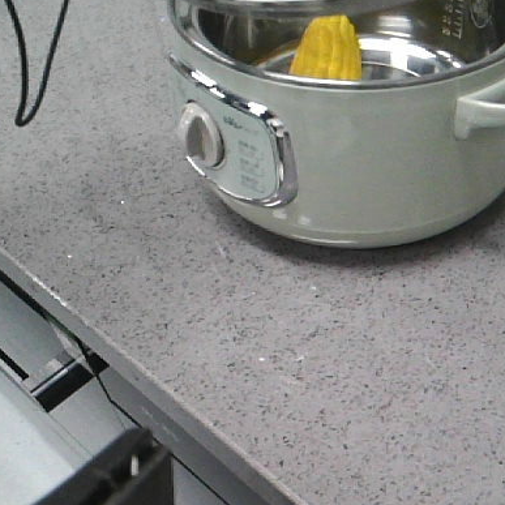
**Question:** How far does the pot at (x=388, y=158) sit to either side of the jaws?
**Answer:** 0.9 inches to the right

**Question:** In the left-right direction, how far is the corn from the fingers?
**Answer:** 0.4 inches to the left

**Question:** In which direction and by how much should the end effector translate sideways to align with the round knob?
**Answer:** 3.4 inches to the left

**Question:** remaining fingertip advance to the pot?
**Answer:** 10.4 inches

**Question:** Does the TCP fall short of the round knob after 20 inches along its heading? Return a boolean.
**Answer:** False

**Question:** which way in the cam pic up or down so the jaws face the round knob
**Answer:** Up

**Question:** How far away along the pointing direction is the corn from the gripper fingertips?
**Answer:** 14.2 inches

